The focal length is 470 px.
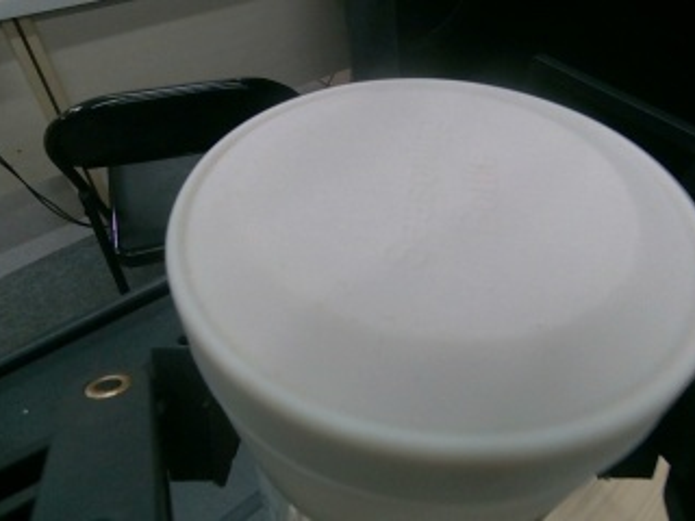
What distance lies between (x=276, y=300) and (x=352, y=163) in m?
0.032

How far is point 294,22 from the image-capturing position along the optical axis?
165.3 centimetres

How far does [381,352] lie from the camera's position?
0.204ft

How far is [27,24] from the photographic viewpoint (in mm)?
1152

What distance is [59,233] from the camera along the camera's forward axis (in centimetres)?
149.8

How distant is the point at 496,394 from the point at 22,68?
4.947 feet

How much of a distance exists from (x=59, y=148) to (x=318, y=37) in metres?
1.220

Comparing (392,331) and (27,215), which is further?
(27,215)

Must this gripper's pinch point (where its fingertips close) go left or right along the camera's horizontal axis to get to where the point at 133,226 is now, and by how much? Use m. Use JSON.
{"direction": "left", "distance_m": 0.453}

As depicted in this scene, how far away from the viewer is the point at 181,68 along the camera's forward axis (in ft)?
4.833

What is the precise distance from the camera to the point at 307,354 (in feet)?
0.204

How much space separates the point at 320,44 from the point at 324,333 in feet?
6.239

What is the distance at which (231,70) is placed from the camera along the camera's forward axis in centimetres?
159.2

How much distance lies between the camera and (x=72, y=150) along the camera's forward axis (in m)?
0.790

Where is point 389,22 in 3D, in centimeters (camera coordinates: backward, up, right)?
(-137.6, 69.7, 12.4)

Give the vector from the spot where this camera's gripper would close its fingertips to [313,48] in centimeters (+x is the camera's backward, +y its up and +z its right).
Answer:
(-165.9, 80.5, -13.7)

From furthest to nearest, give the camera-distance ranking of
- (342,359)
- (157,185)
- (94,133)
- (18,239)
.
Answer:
(18,239)
(157,185)
(94,133)
(342,359)

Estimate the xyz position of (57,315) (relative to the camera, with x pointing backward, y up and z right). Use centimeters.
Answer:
(-129.4, -15.3, -79.8)

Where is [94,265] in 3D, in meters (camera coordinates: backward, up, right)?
(-1.420, -0.016, -0.763)

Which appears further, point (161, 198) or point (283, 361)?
point (161, 198)

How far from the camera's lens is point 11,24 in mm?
1134

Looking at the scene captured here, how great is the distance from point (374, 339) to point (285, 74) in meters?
1.842

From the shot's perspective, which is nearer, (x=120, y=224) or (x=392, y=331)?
(x=392, y=331)

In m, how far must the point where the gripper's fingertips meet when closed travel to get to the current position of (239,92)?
0.709

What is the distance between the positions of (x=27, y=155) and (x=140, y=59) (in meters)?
0.418

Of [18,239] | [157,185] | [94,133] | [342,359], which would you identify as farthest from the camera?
[18,239]

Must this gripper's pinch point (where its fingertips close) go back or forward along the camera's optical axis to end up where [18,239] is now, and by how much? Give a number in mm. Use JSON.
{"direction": "forward", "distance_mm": 1339}
